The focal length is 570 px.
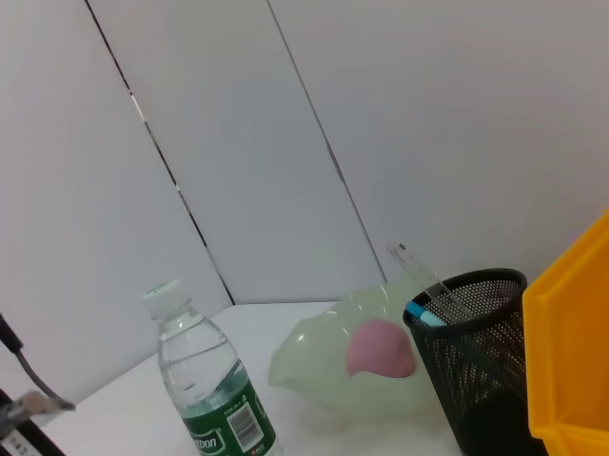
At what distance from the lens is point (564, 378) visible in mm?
299

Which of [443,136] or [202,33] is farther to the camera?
[202,33]

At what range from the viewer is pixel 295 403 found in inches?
22.68

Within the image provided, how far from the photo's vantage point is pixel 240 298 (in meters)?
1.033

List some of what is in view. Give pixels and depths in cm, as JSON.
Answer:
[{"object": "peach", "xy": [380, 346], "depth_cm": 51.9}, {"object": "ruler", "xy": [416, 266], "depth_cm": 41.0}, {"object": "pen holder", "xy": [472, 366], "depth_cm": 36.0}, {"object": "bottle", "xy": [212, 390], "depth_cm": 43.0}, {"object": "scissors", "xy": [422, 312], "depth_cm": 36.9}, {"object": "fruit plate", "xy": [313, 366], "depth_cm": 57.0}]

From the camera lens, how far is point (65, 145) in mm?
903

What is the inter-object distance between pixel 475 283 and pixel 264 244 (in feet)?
1.723

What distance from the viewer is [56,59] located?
90.2cm

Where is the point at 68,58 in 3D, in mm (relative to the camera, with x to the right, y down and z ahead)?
(-381, -269, 914)

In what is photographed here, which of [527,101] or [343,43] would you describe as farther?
[343,43]

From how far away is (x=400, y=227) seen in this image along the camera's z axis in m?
0.683

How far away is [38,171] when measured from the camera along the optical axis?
877 millimetres

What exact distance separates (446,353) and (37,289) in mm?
706

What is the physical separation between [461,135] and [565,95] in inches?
4.27

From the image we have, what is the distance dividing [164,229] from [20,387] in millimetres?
321

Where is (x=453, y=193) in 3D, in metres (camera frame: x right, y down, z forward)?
(0.150, -0.038, 0.606)

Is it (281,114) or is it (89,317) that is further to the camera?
(89,317)

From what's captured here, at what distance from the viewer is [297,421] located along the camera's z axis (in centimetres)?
53.9
